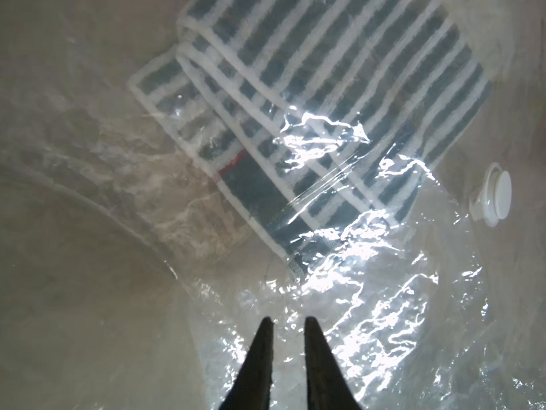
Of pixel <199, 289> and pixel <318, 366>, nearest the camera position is pixel <318, 366>.
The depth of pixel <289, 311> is 169 millimetres.
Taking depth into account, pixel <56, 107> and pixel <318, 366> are 188 millimetres apart.
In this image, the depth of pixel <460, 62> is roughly 152 millimetres.
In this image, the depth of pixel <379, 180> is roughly 152 millimetres.
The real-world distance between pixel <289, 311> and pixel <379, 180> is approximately 109 millimetres.
